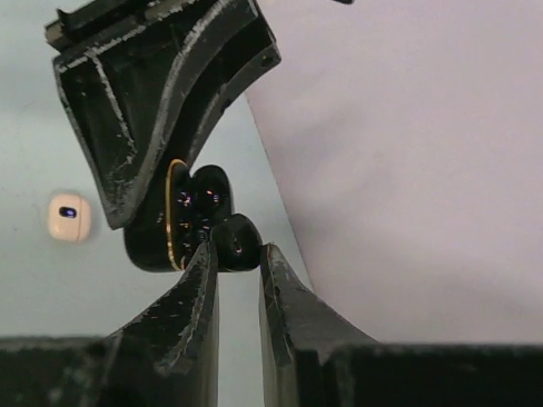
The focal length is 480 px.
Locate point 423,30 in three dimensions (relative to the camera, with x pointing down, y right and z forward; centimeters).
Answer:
(-22.6, 19.7, 63.3)

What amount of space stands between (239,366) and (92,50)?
463mm

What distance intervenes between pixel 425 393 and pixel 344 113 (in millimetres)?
702

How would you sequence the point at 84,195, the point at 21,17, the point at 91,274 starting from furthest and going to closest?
the point at 21,17 → the point at 84,195 → the point at 91,274

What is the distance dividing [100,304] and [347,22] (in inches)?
20.48

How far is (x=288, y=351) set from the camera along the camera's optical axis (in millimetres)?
70

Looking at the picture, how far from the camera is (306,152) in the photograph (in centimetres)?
76.3

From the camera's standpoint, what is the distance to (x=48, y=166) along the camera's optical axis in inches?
20.89

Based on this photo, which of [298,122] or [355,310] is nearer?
[355,310]

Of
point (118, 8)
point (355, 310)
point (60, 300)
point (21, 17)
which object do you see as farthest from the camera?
point (355, 310)

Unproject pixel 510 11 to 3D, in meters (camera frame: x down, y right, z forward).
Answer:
(-0.221, 0.274, 0.561)

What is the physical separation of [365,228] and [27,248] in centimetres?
43.9

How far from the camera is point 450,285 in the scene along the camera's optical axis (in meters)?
0.608

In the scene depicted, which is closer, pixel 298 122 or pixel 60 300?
pixel 60 300

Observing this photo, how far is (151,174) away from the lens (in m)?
0.222

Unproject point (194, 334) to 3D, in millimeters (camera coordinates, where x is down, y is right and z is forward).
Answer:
(22, -13, 79)

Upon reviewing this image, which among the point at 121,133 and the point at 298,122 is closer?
the point at 121,133

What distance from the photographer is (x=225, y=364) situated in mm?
579

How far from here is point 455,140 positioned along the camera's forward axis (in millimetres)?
604

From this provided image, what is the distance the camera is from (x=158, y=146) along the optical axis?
219 mm

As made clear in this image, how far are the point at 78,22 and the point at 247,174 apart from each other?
0.543 m

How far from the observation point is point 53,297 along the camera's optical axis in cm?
47.3

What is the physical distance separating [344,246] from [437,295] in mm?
150
